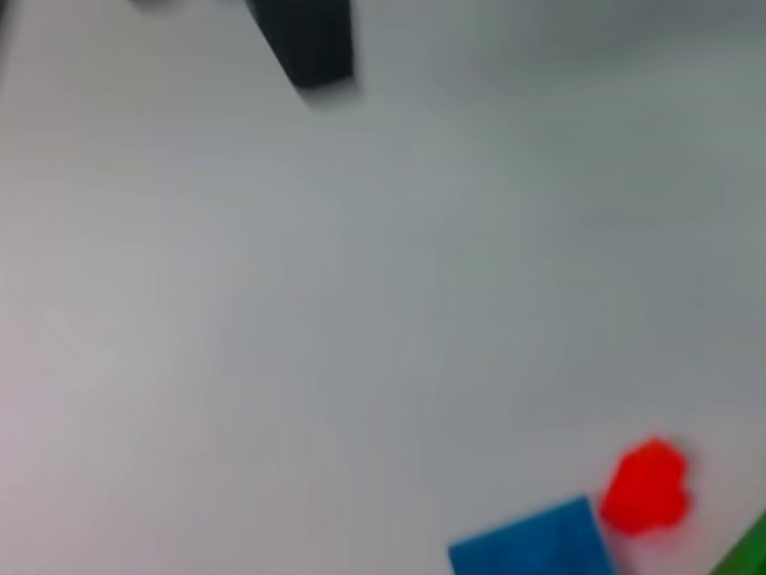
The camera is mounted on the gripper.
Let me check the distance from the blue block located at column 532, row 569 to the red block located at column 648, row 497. My estimate is 2.9 centimeters.
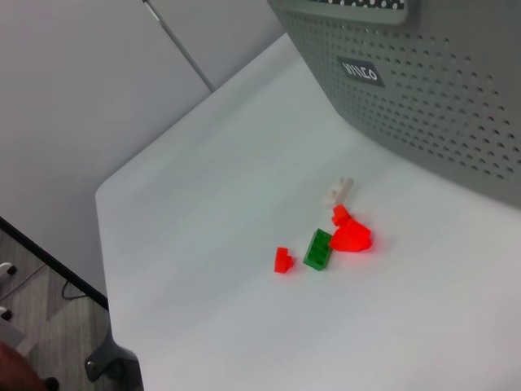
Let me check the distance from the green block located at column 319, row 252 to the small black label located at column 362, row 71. My estimate is 14.5 centimeters.
